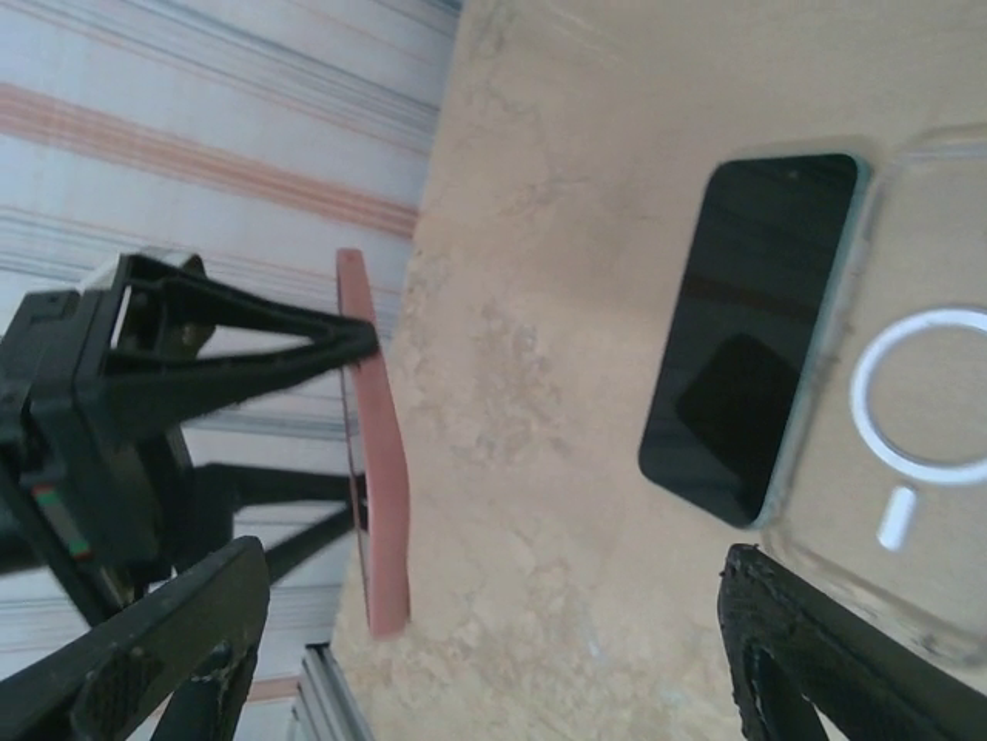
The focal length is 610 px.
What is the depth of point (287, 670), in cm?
66.8
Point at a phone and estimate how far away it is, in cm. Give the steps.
Position in the image: (773, 224)
Edge pixels: (687, 499), (794, 157)
Size in the image = √((794 − 687)² + (499 − 157)²) = 358 px
Real size ≈ 14.5 cm
Distance from the camera = focal length × real size ÷ size in the image = 610 × 14.5 ÷ 358 = 24.7 cm
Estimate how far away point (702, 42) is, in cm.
29.8
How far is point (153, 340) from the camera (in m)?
0.179
